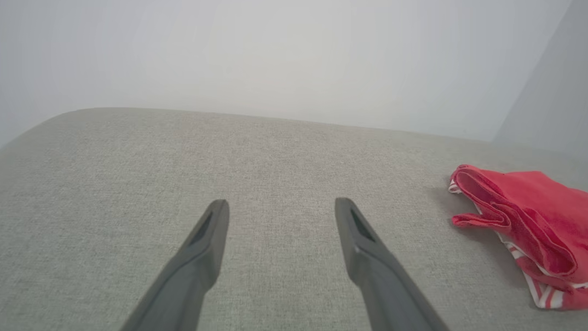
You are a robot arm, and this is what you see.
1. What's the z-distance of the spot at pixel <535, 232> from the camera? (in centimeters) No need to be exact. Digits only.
23
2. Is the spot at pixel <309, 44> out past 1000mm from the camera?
no
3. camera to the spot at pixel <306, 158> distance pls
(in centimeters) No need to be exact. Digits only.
35
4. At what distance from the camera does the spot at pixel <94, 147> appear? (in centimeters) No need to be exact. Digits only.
33
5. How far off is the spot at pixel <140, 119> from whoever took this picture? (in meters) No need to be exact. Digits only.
0.41
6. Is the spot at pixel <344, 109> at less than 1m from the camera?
yes
